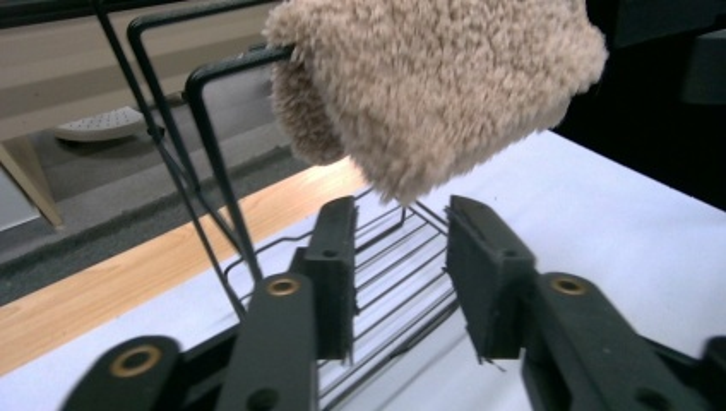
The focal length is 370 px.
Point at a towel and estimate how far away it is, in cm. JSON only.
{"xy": [416, 81], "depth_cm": 10.7}
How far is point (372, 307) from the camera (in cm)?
34.3
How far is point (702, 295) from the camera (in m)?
0.360
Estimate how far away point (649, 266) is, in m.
0.386
